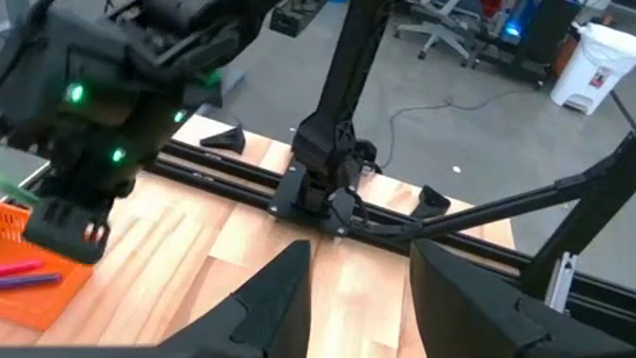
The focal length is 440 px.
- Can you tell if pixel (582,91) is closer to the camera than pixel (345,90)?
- no
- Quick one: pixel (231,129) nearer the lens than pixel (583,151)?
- yes
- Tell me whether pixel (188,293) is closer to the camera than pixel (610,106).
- yes
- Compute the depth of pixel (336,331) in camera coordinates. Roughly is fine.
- Looks like 567 mm.
